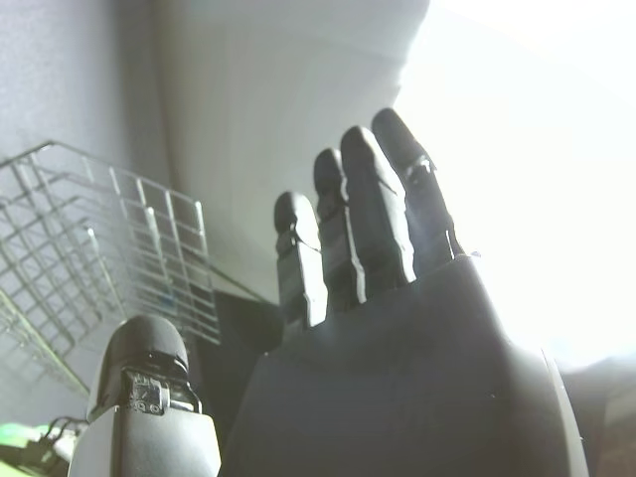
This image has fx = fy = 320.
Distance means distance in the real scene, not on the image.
Question: dist the spot at pixel x=46, y=368 to the spot at pixel x=427, y=65?
Answer: 21.6 inches

Question: Report the point-to-point distance between the spot at pixel x=21, y=361 and the spot at pixel x=180, y=66.
Answer: 14.5 inches

Question: depth from camera for the spot at pixel x=21, y=361
Answer: 12.9 inches

Question: Along the viewing direction, how far away is the spot at pixel x=427, y=65?
Answer: 13.7 inches

Question: Estimate the camera's range to the spot at pixel x=41, y=285.
Answer: 12.5 inches

